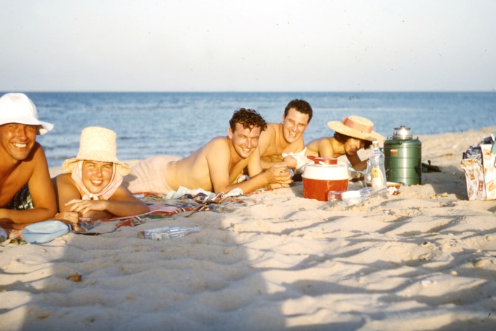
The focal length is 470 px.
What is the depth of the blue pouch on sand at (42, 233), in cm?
359.8
